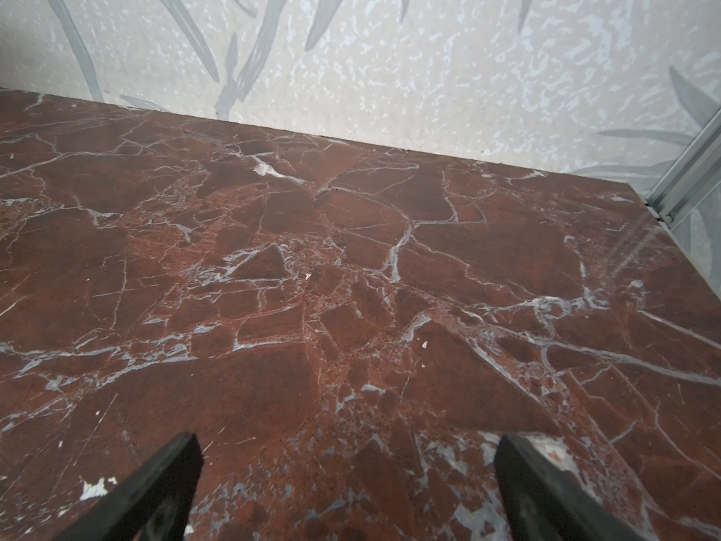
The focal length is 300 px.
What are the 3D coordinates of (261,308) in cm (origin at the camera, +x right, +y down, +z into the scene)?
(-7.4, 2.6, 22.3)

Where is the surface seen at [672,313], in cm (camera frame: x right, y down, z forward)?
(25.1, 3.3, 26.0)

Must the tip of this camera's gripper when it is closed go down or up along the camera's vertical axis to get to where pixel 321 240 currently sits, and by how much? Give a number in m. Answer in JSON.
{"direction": "up", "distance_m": 0.077}

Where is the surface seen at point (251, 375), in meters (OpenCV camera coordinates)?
(-0.069, 0.062, 0.188)

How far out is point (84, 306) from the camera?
20.8cm

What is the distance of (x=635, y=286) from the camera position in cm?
27.6

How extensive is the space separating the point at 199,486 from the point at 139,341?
0.10m

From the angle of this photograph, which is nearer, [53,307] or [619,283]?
[53,307]

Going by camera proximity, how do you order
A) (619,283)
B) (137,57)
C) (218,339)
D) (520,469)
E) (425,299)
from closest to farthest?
(520,469)
(218,339)
(425,299)
(619,283)
(137,57)

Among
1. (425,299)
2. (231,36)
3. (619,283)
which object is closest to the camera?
(425,299)

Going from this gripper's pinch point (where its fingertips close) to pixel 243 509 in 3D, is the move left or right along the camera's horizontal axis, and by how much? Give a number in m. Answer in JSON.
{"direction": "left", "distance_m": 0.053}

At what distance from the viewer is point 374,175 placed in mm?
360

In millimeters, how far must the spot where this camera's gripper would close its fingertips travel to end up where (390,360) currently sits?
113

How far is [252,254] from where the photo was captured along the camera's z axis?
25.8 cm

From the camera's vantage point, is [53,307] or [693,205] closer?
[53,307]

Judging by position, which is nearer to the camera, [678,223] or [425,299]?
[425,299]

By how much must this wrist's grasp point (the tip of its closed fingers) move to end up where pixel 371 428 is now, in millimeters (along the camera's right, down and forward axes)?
(10, 34, 81)

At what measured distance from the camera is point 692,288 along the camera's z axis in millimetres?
282

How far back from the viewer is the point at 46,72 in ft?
1.43

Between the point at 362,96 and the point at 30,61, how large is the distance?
50.1cm

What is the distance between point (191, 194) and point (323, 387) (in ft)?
0.78

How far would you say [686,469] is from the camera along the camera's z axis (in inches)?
7.12

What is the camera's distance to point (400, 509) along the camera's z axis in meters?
0.15

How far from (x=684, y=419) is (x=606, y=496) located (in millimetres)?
83

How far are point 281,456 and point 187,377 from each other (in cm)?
7.5

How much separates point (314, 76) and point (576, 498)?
44.4 centimetres

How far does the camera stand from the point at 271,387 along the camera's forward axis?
185 mm
